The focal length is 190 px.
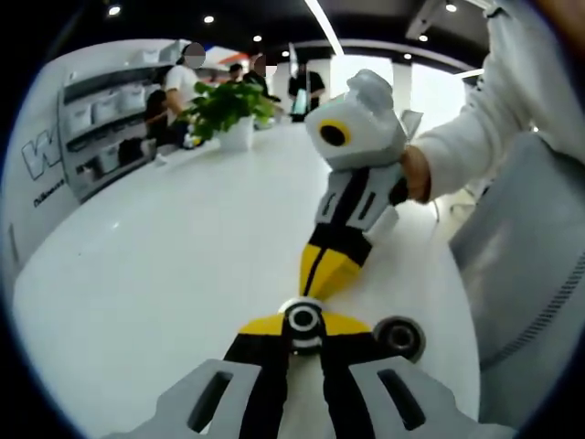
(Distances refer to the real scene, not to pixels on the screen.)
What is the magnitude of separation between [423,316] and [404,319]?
3.7cm

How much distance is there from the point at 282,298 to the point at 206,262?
9.9 cm

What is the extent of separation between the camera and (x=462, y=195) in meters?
2.001

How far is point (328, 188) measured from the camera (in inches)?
7.39

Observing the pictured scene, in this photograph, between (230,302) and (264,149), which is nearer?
(230,302)

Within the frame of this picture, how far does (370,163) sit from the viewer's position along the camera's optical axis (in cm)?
15.3

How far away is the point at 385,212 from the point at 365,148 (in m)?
0.052

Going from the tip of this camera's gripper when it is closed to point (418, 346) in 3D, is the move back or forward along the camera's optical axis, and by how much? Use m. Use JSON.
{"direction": "back", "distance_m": 0.025}

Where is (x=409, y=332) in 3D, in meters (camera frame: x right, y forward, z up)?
(0.074, 0.101, -0.073)

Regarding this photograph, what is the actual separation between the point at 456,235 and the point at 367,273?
15.1 cm

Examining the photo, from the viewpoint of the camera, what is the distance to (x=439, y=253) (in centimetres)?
18.9

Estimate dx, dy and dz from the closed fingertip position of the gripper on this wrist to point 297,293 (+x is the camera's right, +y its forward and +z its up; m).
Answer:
(-0.005, 0.046, -0.001)

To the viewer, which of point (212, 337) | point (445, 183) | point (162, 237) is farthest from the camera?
point (162, 237)

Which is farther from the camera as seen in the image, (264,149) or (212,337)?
(264,149)

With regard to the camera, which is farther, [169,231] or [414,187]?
[169,231]

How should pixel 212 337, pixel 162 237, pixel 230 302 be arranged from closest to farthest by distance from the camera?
1. pixel 212 337
2. pixel 230 302
3. pixel 162 237

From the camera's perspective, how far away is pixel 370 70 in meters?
0.113

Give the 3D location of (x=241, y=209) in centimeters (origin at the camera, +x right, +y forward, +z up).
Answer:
(-8.8, 28.9, 2.2)

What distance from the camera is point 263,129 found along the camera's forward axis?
50.65 inches

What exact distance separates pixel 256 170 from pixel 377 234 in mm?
383

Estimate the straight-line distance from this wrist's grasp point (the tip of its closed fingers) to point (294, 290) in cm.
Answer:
4.9

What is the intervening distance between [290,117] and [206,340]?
2.058m

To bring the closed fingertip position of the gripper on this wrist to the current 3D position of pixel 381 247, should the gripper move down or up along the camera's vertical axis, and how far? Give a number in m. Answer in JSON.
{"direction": "up", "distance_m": 0.032}

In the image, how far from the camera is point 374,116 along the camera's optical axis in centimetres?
12.1

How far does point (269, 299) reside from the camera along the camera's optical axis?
0.511 ft

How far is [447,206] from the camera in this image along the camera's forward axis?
174.9 centimetres

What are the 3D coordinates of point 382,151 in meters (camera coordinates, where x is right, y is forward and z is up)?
(0.064, 0.133, 0.056)
